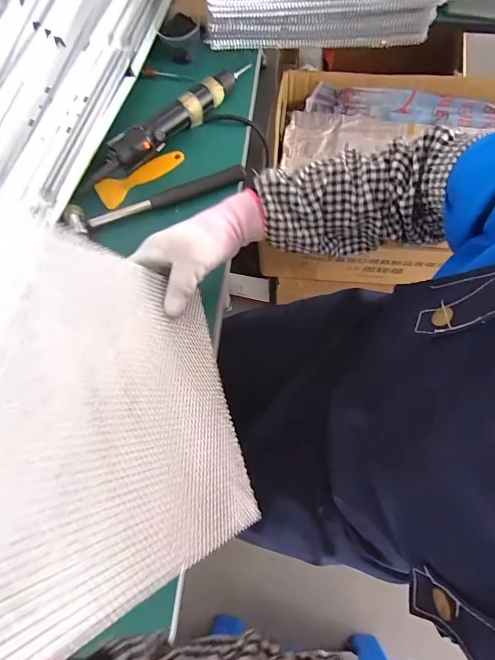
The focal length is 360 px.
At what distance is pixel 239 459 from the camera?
0.36 meters

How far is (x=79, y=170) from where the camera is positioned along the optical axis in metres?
0.45

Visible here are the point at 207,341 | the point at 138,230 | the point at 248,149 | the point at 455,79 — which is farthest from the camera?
the point at 455,79

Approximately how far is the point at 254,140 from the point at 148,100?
17.1cm

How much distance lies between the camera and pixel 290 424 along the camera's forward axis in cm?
50.8

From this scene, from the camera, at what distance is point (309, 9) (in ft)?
1.57

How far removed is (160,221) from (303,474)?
39.6 cm

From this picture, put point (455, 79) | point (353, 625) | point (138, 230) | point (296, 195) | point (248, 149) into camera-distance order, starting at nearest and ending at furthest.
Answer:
point (296, 195) < point (138, 230) < point (248, 149) < point (455, 79) < point (353, 625)

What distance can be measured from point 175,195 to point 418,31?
44.8 cm

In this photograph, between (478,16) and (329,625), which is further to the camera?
(329,625)

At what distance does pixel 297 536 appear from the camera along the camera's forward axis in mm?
489

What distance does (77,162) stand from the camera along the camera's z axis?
45.2 centimetres

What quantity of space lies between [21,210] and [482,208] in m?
0.47

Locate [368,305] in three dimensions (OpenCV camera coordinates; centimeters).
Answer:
(17.4, -3.6, 49.9)

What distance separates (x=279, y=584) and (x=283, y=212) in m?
1.13

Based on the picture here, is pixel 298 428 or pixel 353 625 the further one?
pixel 353 625

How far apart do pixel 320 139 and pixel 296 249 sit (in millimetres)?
428

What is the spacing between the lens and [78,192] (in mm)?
475

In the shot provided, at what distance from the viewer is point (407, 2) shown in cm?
46.7

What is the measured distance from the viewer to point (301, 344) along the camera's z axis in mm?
517

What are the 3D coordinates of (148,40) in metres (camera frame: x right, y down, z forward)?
(-0.138, -0.410, 0.498)

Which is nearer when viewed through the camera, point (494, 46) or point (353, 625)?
point (494, 46)

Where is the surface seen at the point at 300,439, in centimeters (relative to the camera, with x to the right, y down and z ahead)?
(7.5, 15.3, 50.2)
